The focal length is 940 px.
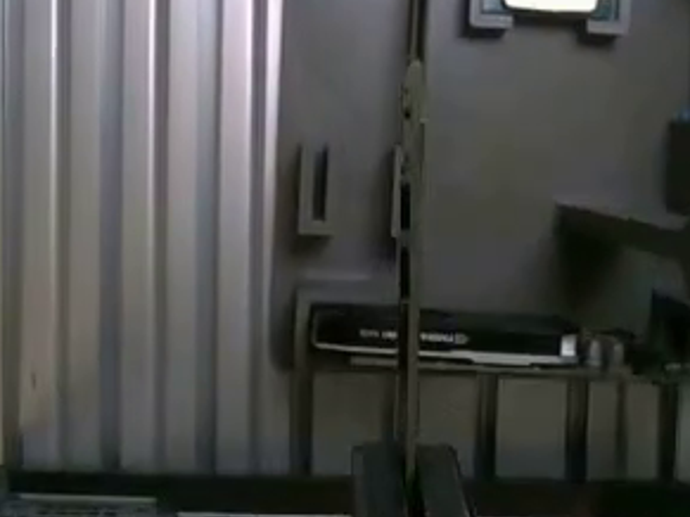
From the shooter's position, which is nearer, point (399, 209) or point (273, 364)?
point (399, 209)

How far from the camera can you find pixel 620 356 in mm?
322

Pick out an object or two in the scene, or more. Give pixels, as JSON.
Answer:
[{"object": "thin green circuit-board ram stick", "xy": [411, 224]}]

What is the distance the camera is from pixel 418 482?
13.8 cm

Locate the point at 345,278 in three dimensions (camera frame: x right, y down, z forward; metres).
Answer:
(0.000, 0.008, 0.383)

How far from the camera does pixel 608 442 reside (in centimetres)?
40.8

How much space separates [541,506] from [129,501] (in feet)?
0.554

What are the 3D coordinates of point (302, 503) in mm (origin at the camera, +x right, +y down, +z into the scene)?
(-17, 99, 383)

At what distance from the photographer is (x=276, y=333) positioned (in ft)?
1.279

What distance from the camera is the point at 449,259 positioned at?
385 mm

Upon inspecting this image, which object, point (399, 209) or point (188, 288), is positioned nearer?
point (399, 209)

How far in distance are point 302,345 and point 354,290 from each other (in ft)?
0.120

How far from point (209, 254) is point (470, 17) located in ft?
0.467

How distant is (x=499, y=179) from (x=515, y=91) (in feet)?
0.120

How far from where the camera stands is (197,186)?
0.383 m

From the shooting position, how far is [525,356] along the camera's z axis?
315 millimetres

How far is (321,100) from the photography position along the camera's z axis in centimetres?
37.7
